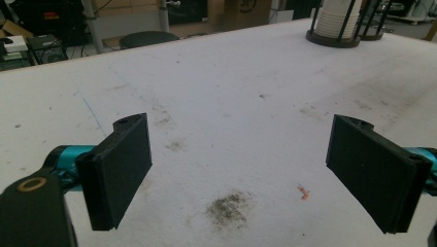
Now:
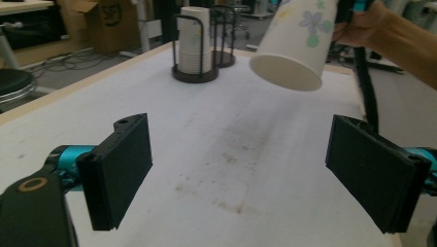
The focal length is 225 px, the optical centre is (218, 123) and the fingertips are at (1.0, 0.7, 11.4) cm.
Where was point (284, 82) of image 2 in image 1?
out of view
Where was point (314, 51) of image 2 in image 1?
out of view
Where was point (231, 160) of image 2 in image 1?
[364, 107]
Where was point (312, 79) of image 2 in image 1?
out of view
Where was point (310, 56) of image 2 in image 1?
out of view
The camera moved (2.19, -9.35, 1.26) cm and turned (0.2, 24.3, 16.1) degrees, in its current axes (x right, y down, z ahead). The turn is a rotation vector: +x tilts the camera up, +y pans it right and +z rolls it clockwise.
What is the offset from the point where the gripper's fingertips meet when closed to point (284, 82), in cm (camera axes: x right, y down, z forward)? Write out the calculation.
In image 1: out of view, so can't triangulate
Depth by eye ≈ 20.7 cm
Right of the camera = (x - centre x) × depth / focal length = (284 - 218) × 20.7 / 225 = 6.1 cm
Down from the camera = (y - centre y) × depth / focal length = (82 - 123) × 20.7 / 225 = -3.8 cm
From the fingertips = (right, down, depth) - fingertips = (6.1, -3.8, 20.7) - (1.0, 0.7, 11.4) = (5.1, -4.5, 9.3) cm
Would the fingertips close on that exact spot? no
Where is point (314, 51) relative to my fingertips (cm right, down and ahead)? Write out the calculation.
In image 1: out of view, so can't triangulate
Depth by eye ≈ 18.1 cm
Right of the camera = (x - centre x) × depth / focal length = (314 - 218) × 18.1 / 225 = 7.7 cm
Down from the camera = (y - centre y) × depth / focal length = (51 - 123) × 18.1 / 225 = -5.8 cm
From the fingertips = (right, down, depth) - fingertips = (7.7, -5.8, 18.1) - (1.0, 0.7, 11.4) = (6.7, -6.5, 6.7) cm
Would the fingertips close on that exact spot? no
